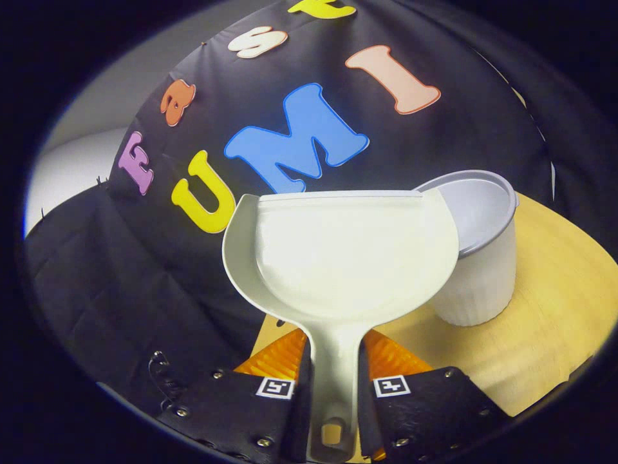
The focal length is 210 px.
Depth to the garbage bin seen at column 480, row 283, please. 0.19 meters.
Q: distance between the spot at pixel column 221, row 200 and the dustpan seen at column 338, row 258? 0.72 meters.
Nearer to camera: the spot at pixel column 178, row 291, or the spot at pixel column 277, row 106? The spot at pixel column 277, row 106.
